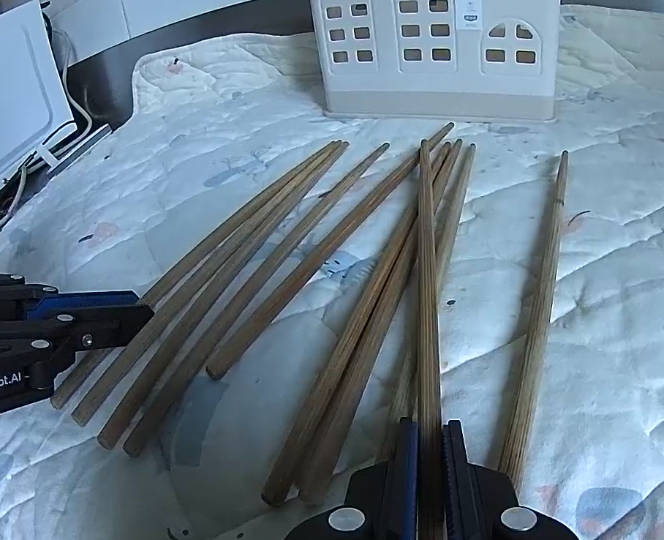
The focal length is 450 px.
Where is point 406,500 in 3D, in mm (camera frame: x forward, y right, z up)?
(78, 13, -45)

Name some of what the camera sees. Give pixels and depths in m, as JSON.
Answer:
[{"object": "single chopstick", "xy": [427, 298], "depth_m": 0.165}, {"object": "cream utensil holder", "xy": [436, 35], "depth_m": 0.291}]

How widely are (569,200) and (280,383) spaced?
0.560 ft

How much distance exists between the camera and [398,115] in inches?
13.46

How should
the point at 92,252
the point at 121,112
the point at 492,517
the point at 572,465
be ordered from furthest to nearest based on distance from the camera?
the point at 121,112
the point at 92,252
the point at 572,465
the point at 492,517

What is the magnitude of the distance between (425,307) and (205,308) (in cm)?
10.0

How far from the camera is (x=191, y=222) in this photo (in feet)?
0.88

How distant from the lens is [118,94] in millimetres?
635

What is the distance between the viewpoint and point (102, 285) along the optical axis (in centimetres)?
24.0

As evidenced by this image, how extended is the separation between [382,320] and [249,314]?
59 mm

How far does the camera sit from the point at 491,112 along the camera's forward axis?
1.022 feet

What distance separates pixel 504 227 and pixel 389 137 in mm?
138

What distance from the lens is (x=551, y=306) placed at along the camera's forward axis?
0.15 metres

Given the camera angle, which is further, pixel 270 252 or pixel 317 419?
pixel 270 252

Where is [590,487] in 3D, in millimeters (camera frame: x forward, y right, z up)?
(99, 70, -60)

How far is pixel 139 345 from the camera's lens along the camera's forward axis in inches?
7.48

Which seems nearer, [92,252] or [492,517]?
[492,517]

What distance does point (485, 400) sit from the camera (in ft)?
0.43
